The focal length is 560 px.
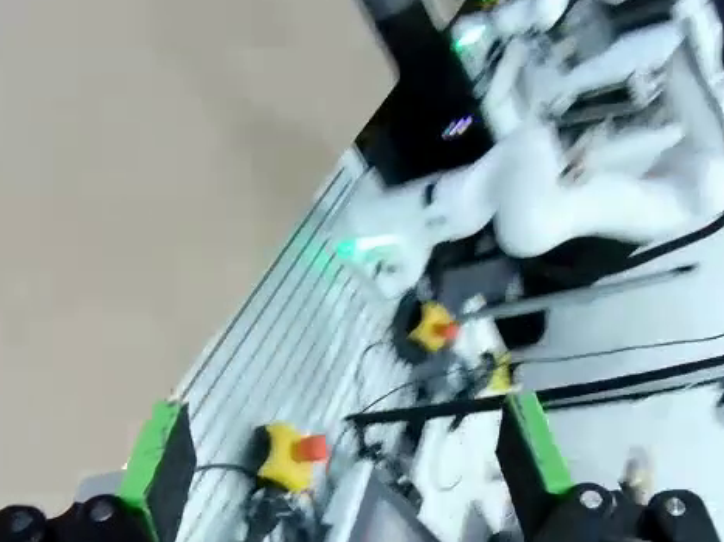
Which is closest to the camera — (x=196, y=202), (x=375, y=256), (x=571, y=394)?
(x=196, y=202)

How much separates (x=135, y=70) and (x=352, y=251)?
0.59 m

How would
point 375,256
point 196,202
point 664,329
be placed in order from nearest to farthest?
1. point 196,202
2. point 375,256
3. point 664,329

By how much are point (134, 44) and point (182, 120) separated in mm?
102

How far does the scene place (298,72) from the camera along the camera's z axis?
78.9cm

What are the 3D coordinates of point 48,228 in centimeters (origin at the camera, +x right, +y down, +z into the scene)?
(-26.8, -3.5, 43.0)

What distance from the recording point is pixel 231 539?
692 mm

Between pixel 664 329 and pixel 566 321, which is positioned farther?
pixel 566 321

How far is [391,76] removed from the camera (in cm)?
105.5

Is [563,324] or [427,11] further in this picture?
[563,324]

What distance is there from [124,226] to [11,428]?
0.22 meters

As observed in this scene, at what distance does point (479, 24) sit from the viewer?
1.86 meters

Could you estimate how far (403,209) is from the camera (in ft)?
3.34

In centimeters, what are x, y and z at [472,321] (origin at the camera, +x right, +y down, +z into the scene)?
(25.9, 11.9, 130.3)

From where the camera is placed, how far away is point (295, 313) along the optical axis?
0.91m

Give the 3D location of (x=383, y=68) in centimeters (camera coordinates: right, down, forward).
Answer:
(4.3, -38.6, 102.7)

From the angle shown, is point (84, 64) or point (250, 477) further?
point (250, 477)

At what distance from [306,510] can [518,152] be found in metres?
0.69

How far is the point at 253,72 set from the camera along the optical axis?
2.314 feet

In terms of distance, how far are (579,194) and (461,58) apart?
44.19 inches

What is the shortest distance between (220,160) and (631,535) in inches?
23.35

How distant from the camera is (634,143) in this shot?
14.077ft

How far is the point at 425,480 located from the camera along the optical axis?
1.04m
